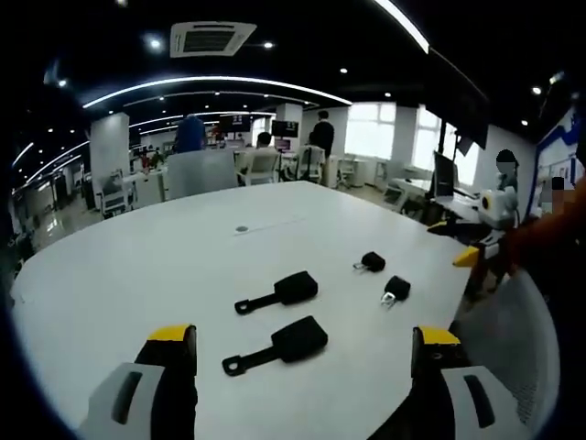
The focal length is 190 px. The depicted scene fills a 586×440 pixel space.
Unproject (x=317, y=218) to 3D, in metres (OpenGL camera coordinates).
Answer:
(0.056, 0.060, -0.712)

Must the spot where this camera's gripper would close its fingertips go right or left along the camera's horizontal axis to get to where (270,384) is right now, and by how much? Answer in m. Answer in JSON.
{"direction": "left", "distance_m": 0.045}

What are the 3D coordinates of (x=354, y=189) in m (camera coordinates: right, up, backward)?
(1.270, 1.099, -4.456)

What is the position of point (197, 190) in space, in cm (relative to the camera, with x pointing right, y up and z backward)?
(-63.3, 27.1, -102.9)

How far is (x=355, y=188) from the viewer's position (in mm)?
4642

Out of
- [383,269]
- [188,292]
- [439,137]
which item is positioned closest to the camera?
[188,292]

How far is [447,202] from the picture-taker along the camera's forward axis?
2.564 ft

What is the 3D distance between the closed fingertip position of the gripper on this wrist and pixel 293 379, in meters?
0.163

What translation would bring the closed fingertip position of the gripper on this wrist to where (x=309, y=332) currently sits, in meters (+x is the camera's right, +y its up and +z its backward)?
(0.008, -0.078, -0.133)

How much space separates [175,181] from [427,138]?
4.923m

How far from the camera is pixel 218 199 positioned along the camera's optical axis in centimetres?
87.5

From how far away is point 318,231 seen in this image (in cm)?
61.8

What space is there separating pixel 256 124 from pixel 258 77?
2.220m

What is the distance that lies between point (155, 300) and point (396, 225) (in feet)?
2.660

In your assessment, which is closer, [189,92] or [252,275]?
[252,275]

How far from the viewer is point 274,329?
0.931ft

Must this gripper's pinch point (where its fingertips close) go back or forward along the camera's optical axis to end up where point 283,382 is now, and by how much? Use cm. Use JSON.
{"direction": "forward", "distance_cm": 8.6}

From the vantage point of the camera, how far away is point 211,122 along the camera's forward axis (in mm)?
5002

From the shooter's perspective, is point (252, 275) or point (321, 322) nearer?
point (321, 322)

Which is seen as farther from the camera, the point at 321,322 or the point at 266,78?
the point at 266,78

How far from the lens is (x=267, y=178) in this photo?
2.577m

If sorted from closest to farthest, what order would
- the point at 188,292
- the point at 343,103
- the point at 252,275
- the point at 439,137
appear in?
1. the point at 188,292
2. the point at 252,275
3. the point at 439,137
4. the point at 343,103

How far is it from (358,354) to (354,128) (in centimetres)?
592.2

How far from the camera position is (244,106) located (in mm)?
5546

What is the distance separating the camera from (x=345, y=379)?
0.678 feet

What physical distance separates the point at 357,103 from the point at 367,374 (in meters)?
6.182

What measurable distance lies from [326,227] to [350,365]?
467 mm
